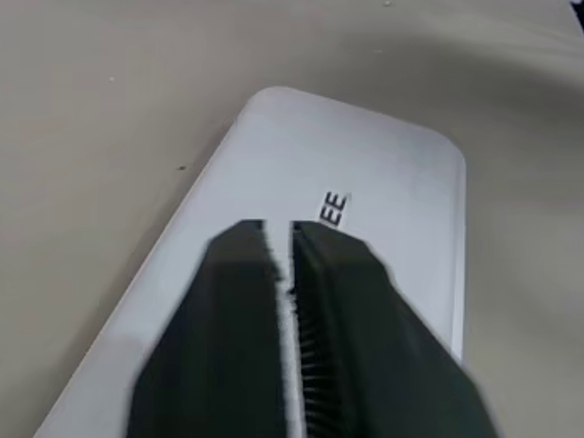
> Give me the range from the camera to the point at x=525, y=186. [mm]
303
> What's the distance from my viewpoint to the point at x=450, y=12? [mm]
446
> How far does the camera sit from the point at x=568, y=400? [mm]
212
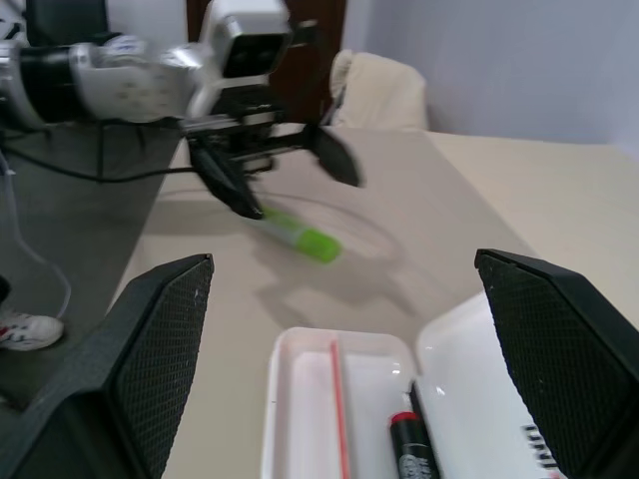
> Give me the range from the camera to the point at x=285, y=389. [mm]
243
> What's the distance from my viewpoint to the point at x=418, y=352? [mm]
266
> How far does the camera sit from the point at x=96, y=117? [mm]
308
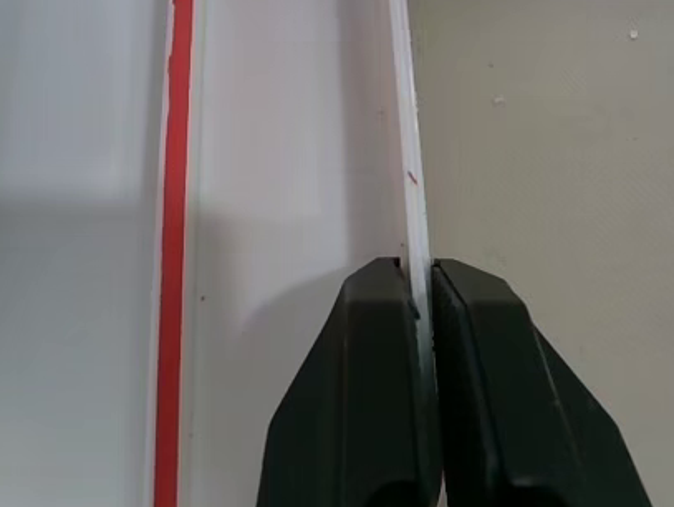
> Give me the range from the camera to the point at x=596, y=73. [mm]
127
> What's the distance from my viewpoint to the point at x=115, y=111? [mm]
124
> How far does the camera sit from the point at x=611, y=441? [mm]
63
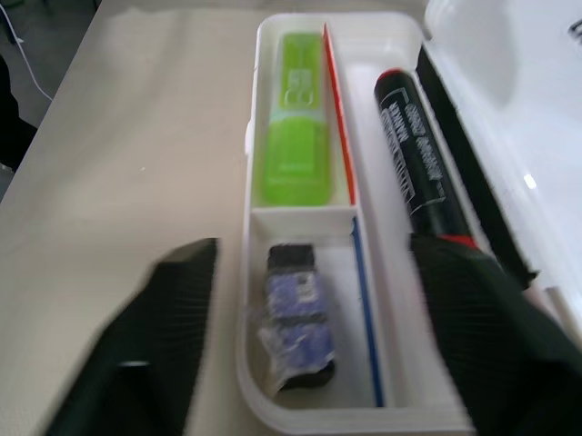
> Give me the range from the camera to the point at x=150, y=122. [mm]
194
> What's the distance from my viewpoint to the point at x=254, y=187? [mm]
148
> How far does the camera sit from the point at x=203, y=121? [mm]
192
